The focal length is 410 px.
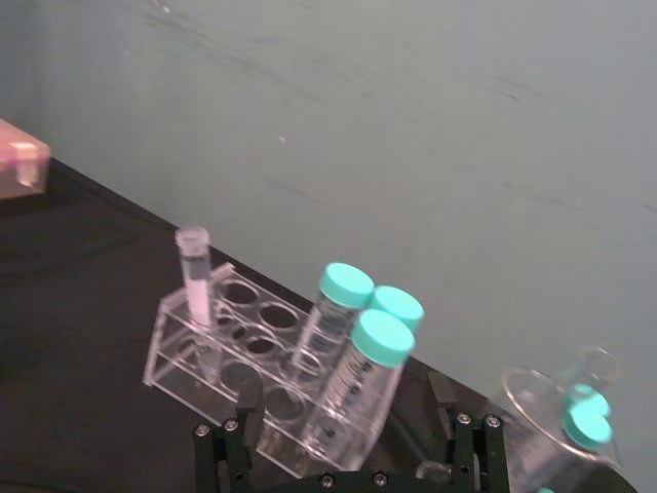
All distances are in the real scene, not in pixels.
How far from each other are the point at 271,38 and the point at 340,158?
0.249 meters

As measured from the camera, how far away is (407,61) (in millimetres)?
663

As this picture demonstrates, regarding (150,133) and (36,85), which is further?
(36,85)

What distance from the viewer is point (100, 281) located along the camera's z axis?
1.182 ft

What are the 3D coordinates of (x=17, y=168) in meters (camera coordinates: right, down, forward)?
(-0.310, -0.078, 0.401)

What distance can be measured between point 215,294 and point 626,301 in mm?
684

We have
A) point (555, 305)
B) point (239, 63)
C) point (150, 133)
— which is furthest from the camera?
point (150, 133)

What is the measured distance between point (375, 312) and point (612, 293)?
61.6 centimetres

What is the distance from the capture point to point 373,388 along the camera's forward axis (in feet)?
0.761

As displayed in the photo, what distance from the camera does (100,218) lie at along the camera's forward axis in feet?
1.454

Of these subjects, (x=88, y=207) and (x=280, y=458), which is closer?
(x=280, y=458)

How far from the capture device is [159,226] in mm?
472

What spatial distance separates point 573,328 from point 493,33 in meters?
0.508

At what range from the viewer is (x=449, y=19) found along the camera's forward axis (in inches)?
24.55

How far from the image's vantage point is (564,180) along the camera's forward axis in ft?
2.082

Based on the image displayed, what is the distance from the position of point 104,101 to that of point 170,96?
0.592 ft

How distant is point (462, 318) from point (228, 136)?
588 mm

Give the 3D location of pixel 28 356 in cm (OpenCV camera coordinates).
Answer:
(-20.4, 7.5, 27.3)

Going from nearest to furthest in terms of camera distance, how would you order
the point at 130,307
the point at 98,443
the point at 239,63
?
the point at 98,443
the point at 130,307
the point at 239,63

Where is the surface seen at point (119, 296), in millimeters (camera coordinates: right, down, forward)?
(-182, 43, 353)

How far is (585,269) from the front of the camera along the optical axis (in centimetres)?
66.4

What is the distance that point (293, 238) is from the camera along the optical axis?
84.8cm
